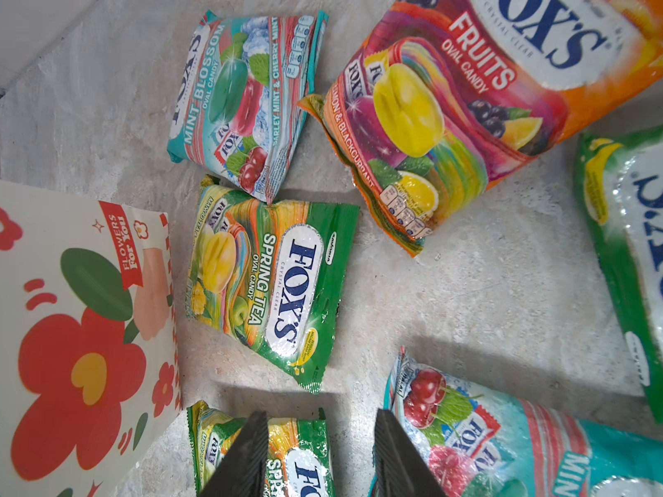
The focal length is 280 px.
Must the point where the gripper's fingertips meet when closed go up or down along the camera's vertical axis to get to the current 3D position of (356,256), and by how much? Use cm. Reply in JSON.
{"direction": "up", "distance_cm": 4.9}

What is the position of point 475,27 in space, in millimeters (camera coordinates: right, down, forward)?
(78, -111, 163)

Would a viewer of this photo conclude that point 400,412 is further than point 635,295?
Yes

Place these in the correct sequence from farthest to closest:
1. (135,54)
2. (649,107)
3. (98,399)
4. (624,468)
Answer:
(135,54) > (98,399) > (649,107) > (624,468)

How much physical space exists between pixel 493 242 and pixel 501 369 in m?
0.075

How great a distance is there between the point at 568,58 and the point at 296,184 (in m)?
0.181

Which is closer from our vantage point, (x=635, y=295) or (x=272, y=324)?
(x=635, y=295)

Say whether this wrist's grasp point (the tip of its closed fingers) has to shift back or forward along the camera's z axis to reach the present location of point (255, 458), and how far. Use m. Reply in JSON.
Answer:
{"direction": "back", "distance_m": 0.020}

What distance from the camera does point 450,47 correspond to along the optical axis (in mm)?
165

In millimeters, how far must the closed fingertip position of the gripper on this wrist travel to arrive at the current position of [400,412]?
102

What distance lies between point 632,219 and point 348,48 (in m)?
0.207

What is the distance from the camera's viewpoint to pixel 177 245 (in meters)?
0.308

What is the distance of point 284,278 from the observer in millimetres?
219

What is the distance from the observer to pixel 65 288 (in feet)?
0.570

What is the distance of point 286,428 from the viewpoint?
0.691 ft

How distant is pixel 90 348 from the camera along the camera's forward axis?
186 millimetres

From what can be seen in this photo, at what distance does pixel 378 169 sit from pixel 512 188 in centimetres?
8.2

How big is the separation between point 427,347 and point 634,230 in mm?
118

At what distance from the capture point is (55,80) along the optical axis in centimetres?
43.5

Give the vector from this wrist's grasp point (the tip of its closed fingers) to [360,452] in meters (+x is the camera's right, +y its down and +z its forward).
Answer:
(0.028, 0.094, 0.121)

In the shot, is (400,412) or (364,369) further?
(364,369)

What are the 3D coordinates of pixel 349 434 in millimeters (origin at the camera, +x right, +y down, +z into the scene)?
(14, 140, 216)

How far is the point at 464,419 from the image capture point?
158 mm

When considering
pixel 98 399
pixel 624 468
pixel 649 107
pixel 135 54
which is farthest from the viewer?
pixel 135 54

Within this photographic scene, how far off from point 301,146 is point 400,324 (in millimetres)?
161

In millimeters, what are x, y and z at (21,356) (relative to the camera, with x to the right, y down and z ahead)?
(-176, 57, 147)

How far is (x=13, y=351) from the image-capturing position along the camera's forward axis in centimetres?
14.3
